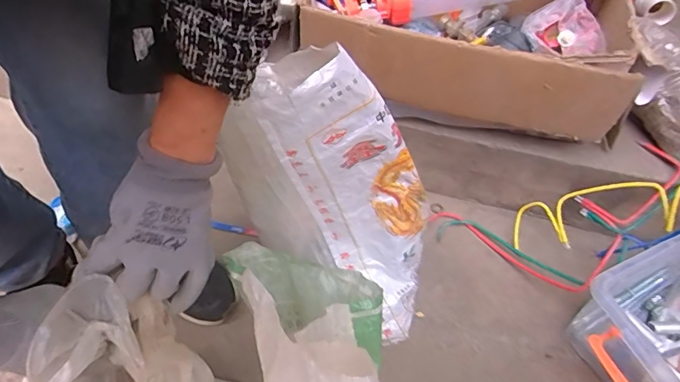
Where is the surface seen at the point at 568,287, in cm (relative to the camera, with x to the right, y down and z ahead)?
(35.5, 15.0, 71.6)

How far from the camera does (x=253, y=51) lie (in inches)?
13.50

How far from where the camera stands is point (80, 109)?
38.1 cm

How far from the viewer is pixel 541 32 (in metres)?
0.66

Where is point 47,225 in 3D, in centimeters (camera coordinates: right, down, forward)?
(-37.6, 4.4, 59.0)

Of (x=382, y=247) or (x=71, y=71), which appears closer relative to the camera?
(x=71, y=71)

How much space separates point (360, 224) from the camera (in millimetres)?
626

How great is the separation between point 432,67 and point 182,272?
16.95 inches

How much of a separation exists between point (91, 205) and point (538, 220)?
2.244ft

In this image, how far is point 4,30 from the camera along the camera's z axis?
0.34m

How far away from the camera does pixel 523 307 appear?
0.71 metres

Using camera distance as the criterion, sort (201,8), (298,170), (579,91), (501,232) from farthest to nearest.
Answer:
1. (501,232)
2. (579,91)
3. (298,170)
4. (201,8)

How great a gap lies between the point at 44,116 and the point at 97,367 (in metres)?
0.23

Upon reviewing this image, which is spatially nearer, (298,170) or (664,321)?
(298,170)

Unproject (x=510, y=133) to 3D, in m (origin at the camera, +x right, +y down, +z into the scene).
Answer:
(0.263, -0.088, 0.710)

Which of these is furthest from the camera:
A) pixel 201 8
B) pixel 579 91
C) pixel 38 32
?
pixel 579 91

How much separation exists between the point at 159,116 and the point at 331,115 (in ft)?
0.60

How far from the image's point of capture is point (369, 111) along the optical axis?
0.51 meters

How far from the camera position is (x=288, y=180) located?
0.53 meters

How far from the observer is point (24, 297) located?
33.7 centimetres

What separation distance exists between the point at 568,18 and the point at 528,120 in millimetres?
147

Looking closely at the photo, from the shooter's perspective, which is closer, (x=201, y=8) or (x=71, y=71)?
(x=201, y=8)

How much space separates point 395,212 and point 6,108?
3.126ft
